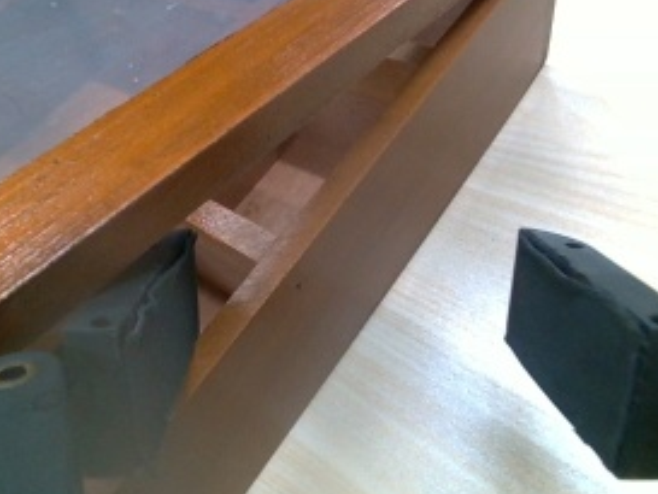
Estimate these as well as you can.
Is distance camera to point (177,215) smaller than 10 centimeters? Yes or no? Yes.
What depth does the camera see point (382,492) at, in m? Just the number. 0.128
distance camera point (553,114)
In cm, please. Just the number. 17.8
